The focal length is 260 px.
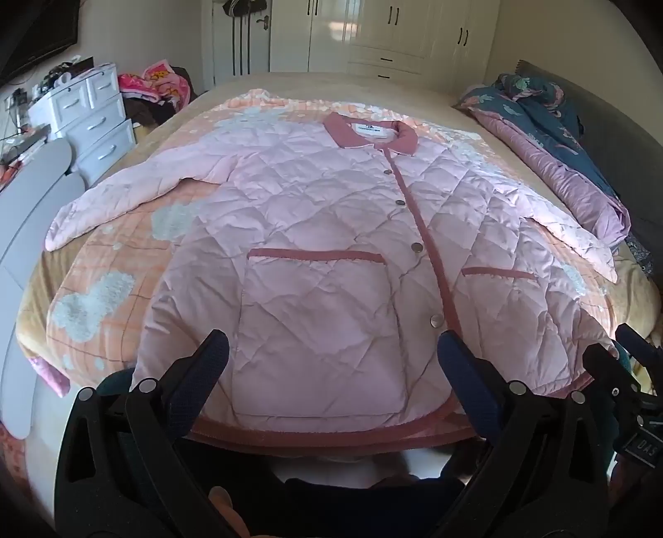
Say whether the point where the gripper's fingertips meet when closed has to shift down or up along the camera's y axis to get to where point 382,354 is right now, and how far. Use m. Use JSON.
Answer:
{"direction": "down", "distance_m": 0.046}

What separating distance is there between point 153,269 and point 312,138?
0.407 meters

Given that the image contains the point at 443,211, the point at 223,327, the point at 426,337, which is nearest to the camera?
the point at 223,327

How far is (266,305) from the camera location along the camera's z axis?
228 millimetres

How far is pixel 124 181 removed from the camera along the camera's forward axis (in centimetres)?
34.4

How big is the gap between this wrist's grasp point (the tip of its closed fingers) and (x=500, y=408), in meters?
0.092

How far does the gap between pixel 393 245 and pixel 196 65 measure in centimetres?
355.6

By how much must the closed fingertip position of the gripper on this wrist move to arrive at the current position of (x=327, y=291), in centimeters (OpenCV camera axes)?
(-0.3, -0.8, 11.2)

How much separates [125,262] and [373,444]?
36.5cm

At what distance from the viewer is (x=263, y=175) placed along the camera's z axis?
1.242ft

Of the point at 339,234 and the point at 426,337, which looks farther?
the point at 339,234

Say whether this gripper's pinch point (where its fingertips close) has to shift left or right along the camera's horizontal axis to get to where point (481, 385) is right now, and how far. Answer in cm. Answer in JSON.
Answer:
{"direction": "right", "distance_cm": 5.1}

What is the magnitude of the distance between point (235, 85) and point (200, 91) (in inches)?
91.38

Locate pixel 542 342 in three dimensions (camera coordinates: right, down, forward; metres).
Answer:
(0.256, 0.095, 0.219)

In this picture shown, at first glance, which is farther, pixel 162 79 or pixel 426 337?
pixel 162 79

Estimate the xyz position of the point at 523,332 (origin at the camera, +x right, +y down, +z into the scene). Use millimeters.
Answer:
(223, 80, 226)

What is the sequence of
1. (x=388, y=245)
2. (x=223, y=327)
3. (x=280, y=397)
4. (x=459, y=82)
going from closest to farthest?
(x=280, y=397) < (x=223, y=327) < (x=388, y=245) < (x=459, y=82)

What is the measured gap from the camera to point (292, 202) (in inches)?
13.22

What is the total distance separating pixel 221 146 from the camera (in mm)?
421

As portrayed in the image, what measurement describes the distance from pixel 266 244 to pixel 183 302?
0.368 feet

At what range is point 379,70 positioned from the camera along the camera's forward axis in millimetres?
2110

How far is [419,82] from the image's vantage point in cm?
217.7

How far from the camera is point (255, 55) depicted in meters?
2.243

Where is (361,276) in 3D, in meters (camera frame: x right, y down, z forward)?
(0.031, 0.013, 0.259)

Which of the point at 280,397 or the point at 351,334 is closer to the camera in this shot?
the point at 280,397

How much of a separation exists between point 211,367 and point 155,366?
0.116 metres

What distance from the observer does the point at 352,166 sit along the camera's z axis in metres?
0.440
